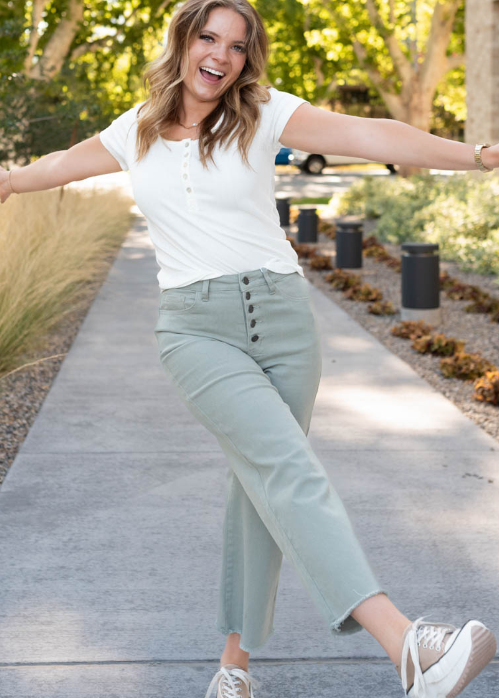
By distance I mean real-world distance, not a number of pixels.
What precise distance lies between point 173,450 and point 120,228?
11488 millimetres

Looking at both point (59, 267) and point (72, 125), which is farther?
point (72, 125)

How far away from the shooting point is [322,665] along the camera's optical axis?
322 centimetres

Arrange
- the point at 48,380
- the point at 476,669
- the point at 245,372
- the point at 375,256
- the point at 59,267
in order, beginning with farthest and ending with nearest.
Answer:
1. the point at 375,256
2. the point at 59,267
3. the point at 48,380
4. the point at 245,372
5. the point at 476,669

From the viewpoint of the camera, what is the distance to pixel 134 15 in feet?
75.3

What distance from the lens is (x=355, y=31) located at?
81.8 feet

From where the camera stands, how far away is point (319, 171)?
40.7 m

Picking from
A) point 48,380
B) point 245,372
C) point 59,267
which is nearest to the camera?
point 245,372

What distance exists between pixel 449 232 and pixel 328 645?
10569 mm

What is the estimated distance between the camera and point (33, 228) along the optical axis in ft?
33.3

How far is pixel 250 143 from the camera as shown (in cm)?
266

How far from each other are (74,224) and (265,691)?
31.3ft

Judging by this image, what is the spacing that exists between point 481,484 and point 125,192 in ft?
62.7

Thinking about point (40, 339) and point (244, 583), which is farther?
point (40, 339)

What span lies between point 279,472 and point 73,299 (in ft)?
26.4

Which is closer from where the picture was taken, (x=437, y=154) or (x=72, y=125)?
(x=437, y=154)

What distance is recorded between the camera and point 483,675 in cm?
316

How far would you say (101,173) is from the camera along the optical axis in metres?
2.99

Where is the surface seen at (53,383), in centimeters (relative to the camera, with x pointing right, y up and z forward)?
(-132, -23, 708)

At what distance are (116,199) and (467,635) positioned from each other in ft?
55.5

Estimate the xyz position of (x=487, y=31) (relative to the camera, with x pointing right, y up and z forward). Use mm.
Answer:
(3637, 4845, 15927)

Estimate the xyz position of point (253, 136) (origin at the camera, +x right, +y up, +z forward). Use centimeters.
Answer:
(1, 54, 267)

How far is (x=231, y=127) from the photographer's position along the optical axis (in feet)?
8.80
